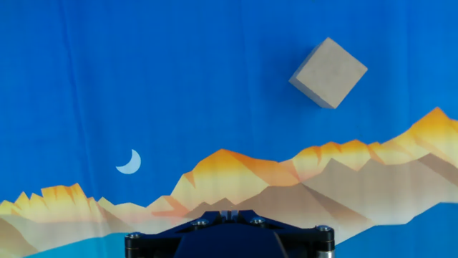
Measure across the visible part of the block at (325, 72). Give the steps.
Physical size ≈ 6.2 cm
Opposite edges: (307, 57), (349, 91)
Size in the image = √((349 - 307)² + (91 - 57)²) = 54 px
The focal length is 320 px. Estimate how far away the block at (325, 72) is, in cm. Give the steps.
Distance from the camera = focal length · physical size / size in the image = 320 · 6.2 / 54 = 36.7 cm
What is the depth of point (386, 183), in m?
0.443
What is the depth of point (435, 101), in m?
0.430
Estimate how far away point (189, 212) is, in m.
0.457
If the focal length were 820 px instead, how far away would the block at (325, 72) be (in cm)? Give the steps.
Distance from the camera = focal length · physical size / size in the image = 820 · 6.2 / 54 = 94.1 cm
